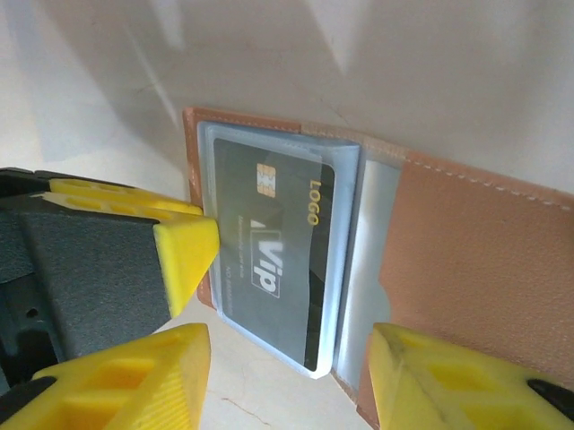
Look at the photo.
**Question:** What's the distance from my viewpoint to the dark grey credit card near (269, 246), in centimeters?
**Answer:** 13 centimeters

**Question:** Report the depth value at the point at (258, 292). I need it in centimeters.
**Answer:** 15 centimeters

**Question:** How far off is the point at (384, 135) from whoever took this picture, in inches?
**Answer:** 4 inches

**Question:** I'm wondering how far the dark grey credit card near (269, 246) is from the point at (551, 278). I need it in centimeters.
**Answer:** 9 centimeters

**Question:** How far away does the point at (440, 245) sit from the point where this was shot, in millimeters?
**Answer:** 96 millimeters

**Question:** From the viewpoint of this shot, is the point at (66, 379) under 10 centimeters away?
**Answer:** yes

